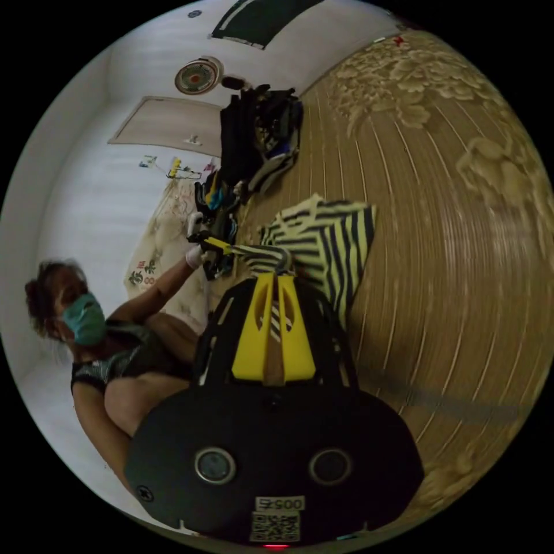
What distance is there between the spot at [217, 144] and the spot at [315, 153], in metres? It comes to 2.516 metres.
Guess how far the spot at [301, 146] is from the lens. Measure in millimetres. About 635 millimetres from the camera.
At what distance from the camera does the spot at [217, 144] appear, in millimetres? Approximately 2011 millimetres.
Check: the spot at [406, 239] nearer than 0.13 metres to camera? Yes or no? no
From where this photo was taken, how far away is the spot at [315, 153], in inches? It's roughly 21.7 inches from the lens.
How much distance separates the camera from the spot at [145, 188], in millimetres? The spot at [145, 188] sits about 1594 millimetres away.
